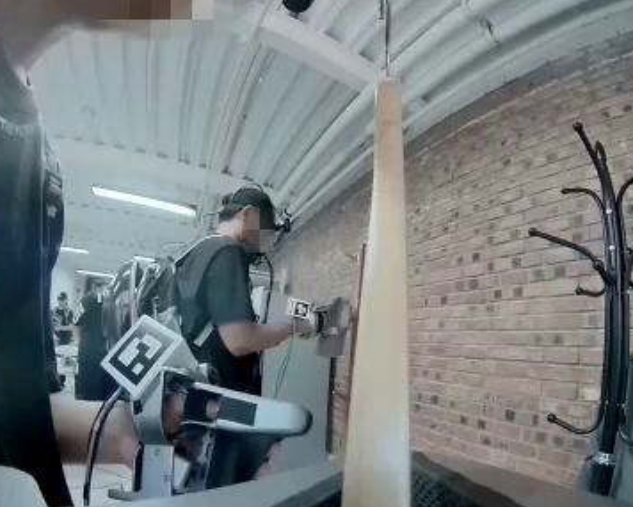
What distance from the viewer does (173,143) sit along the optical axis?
284.5 cm

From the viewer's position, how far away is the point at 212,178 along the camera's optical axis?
10.817 feet

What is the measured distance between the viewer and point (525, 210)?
0.868m

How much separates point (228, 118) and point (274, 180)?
1011 mm

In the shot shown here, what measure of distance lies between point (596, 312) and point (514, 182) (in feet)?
2.107

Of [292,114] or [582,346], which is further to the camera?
[292,114]

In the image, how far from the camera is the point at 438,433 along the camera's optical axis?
0.928 meters

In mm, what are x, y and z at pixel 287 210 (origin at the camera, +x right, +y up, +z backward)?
(-315, 455, -3025)

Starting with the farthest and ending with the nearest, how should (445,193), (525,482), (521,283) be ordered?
(445,193) > (521,283) > (525,482)

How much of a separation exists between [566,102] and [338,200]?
6.410 feet

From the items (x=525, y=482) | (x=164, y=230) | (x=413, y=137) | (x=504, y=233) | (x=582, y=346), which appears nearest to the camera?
(x=525, y=482)

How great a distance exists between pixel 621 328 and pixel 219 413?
2.286ft

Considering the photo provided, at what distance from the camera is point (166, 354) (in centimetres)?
21.9

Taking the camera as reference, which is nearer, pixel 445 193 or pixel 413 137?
pixel 445 193

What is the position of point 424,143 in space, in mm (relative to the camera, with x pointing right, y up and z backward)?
(634, 725, -1614)

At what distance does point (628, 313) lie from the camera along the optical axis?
300mm

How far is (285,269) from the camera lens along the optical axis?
348.6 centimetres

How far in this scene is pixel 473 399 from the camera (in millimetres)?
829

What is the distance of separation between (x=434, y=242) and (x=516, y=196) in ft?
1.546

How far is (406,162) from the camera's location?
174.6cm

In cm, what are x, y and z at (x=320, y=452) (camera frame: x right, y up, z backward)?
(-4.8, -143.1, -165.2)

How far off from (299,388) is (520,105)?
208.8 cm

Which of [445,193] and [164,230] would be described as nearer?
[445,193]
